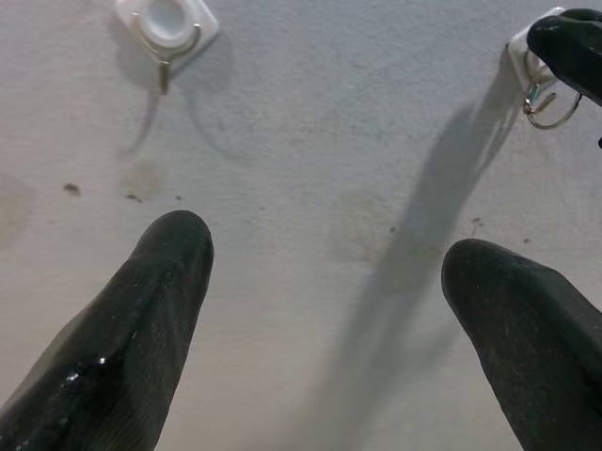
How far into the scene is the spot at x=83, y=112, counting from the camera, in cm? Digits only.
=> 21.5
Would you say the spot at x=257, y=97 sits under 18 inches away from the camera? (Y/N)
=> Y
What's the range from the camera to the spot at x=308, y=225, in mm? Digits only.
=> 260
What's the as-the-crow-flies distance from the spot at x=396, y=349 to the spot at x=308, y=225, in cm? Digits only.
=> 13.8
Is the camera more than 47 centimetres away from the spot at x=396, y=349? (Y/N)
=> N
